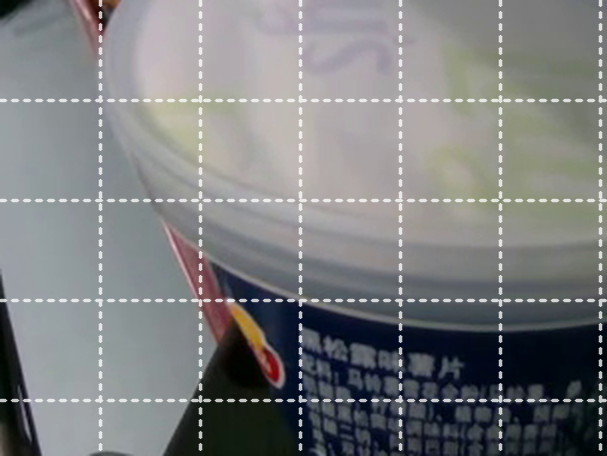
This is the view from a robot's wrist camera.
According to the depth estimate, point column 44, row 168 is 6.9 ft from the camera.
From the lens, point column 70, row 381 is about 5.1 ft away.
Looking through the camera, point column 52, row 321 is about 5.5 ft away.
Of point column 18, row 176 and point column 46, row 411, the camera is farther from point column 18, row 176.
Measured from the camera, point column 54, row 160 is 7.0 ft away.
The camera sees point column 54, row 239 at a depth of 6.2 ft.
